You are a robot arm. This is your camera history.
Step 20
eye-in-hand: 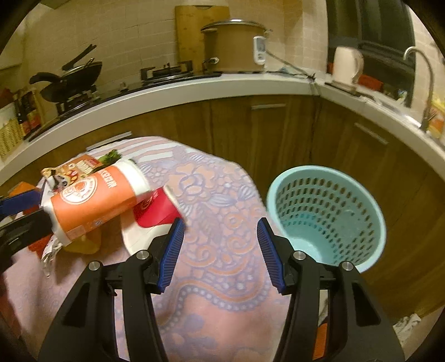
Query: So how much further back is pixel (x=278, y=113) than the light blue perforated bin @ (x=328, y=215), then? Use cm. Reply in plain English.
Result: Depth-wise, pixel (x=278, y=113) exceeds the light blue perforated bin @ (x=328, y=215) by 14.1 centimetres.
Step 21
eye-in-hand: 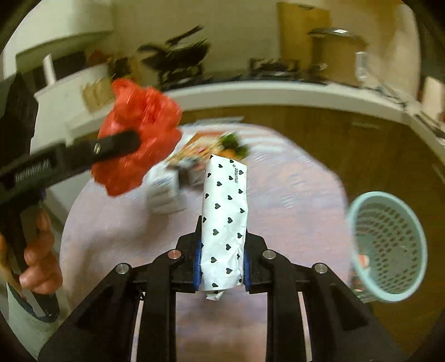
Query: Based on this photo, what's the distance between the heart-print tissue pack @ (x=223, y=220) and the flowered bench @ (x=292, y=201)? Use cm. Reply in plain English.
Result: Measured point to point, the heart-print tissue pack @ (x=223, y=220) and the flowered bench @ (x=292, y=201) are 20.2 centimetres apart.
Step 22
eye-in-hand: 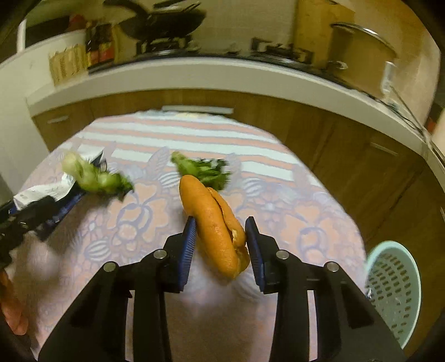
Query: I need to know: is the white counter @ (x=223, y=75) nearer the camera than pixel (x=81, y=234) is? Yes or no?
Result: no
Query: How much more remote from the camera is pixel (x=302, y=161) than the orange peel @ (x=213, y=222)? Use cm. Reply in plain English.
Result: The range offset of pixel (x=302, y=161) beyond the orange peel @ (x=213, y=222) is 28.5 centimetres.
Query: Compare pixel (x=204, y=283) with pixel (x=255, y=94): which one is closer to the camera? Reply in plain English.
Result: Between pixel (x=204, y=283) and pixel (x=255, y=94), the lens is nearest to pixel (x=204, y=283).
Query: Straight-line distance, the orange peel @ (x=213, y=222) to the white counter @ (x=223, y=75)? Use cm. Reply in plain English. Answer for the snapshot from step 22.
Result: The direct distance between the orange peel @ (x=213, y=222) and the white counter @ (x=223, y=75) works out to 25.5 centimetres.
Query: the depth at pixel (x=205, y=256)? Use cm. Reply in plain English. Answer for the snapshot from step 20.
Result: Pixel (x=205, y=256) is at a depth of 17.4 centimetres.
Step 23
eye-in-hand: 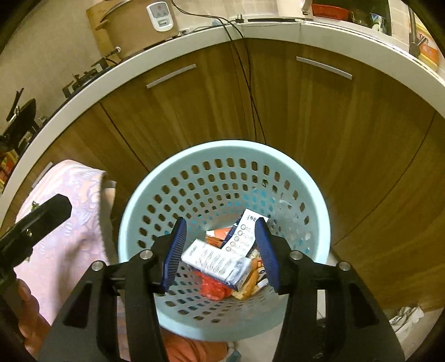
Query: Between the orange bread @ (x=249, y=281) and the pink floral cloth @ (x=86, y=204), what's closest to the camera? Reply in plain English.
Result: Of the two, the orange bread @ (x=249, y=281) and the pink floral cloth @ (x=86, y=204), the one nearest the camera is the pink floral cloth.
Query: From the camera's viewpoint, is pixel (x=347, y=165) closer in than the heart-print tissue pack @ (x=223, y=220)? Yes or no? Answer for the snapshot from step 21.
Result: no
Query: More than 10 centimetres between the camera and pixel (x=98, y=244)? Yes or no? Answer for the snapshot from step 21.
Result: yes
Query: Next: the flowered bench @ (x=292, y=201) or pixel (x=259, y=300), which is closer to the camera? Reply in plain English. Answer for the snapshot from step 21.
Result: Of the two, the flowered bench @ (x=292, y=201) and pixel (x=259, y=300), the one nearest the camera is pixel (x=259, y=300).
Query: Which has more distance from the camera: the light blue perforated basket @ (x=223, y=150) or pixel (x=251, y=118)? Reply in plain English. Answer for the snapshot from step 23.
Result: In terms of distance to the camera, between pixel (x=251, y=118) and the light blue perforated basket @ (x=223, y=150) the larger belongs to pixel (x=251, y=118).
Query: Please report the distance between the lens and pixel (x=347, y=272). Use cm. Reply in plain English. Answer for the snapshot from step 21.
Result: The scene depth at pixel (x=347, y=272) is 17.1 centimetres.
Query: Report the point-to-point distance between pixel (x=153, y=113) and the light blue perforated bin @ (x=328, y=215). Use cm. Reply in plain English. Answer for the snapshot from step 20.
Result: Between pixel (x=153, y=113) and the light blue perforated bin @ (x=328, y=215), the distance is 54.4 centimetres.
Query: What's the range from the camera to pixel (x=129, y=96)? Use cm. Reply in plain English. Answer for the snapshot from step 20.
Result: Looking through the camera, pixel (x=129, y=96) is about 35.3 centimetres away.
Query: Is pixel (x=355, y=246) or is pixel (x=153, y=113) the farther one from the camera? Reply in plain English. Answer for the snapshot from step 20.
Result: Between pixel (x=355, y=246) and pixel (x=153, y=113), the greater distance from the camera belongs to pixel (x=153, y=113).
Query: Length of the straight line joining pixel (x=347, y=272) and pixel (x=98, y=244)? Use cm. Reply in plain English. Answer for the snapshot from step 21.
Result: The straight-line distance between pixel (x=347, y=272) and pixel (x=98, y=244) is 40.6 centimetres.
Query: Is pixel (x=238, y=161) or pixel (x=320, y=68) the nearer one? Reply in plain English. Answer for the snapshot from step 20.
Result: From the camera's viewpoint, the closer of pixel (x=238, y=161) and pixel (x=320, y=68) is pixel (x=238, y=161).
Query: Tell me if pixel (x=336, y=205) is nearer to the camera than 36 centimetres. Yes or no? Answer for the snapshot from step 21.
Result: yes
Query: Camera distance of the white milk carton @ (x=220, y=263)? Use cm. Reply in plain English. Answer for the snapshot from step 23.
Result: The photo places the white milk carton @ (x=220, y=263) at a depth of 27.8 centimetres.
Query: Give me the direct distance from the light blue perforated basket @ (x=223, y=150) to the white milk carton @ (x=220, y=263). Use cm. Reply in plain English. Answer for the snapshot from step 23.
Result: As the crow flies, the light blue perforated basket @ (x=223, y=150) to the white milk carton @ (x=220, y=263) is 19.4 centimetres.
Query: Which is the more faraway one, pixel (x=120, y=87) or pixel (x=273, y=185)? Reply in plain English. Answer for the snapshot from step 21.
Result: Between pixel (x=120, y=87) and pixel (x=273, y=185), the object deeper in the scene is pixel (x=273, y=185).
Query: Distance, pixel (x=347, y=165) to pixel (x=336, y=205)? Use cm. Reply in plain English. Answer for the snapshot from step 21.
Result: The vector from pixel (x=347, y=165) to pixel (x=336, y=205) has a length of 41.7 centimetres.
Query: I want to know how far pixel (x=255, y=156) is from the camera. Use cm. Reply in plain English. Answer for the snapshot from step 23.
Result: The estimated depth of pixel (x=255, y=156) from the camera is 25.4 centimetres.
